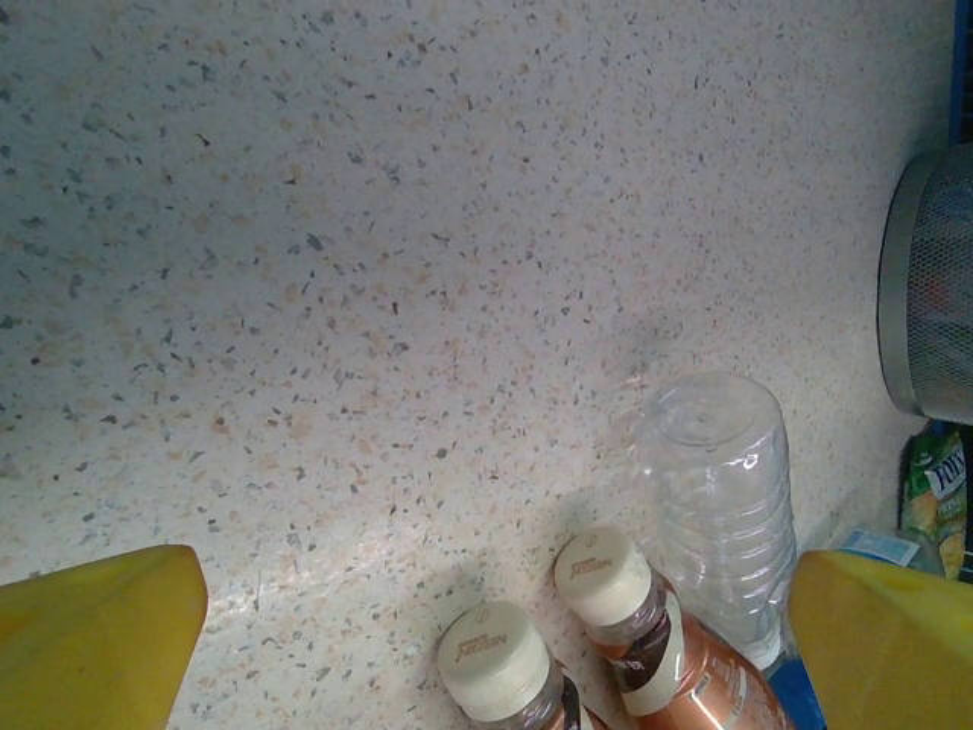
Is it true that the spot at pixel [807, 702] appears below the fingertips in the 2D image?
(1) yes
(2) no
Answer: 1
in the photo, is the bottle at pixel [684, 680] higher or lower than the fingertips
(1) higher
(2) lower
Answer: 2
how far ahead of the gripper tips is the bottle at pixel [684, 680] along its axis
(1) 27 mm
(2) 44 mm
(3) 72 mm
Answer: 3
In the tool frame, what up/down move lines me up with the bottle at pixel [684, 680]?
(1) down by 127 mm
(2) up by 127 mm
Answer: 1
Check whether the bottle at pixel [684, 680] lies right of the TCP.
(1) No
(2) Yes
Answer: 2
